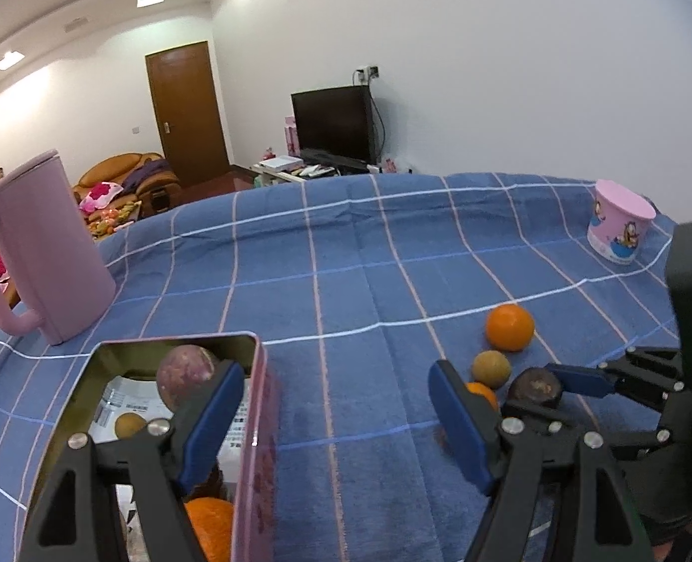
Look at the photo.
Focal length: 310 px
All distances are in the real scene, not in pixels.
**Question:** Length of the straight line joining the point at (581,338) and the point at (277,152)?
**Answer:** 298.9 cm

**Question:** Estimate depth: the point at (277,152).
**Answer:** 275.0 cm

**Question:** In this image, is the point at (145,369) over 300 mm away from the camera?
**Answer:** no

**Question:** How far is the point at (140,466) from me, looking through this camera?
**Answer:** 5.3 cm

